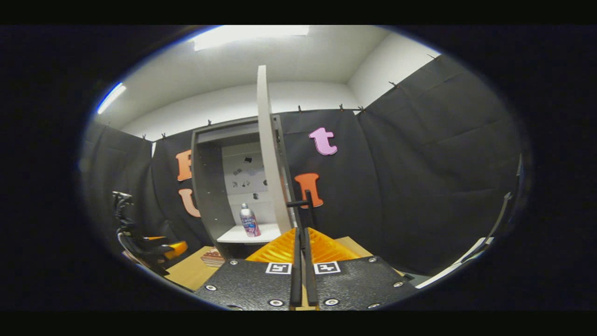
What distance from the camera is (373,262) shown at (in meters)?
0.063

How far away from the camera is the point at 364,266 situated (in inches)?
2.43

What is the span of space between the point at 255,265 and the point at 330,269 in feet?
0.152

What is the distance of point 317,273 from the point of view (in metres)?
0.062

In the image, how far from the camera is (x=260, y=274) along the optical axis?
60 mm

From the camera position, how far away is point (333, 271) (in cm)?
6.2

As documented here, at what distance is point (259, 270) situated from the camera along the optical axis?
6.4 cm

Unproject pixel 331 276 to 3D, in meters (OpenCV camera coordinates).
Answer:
(0.018, 0.061, 0.057)

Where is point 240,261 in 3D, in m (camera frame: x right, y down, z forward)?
(-0.039, 0.062, 0.071)

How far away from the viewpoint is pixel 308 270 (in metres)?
0.069

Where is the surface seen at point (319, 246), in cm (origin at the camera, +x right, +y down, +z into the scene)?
(1.7, 6.4, 10.4)

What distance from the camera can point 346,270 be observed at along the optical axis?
6.1cm
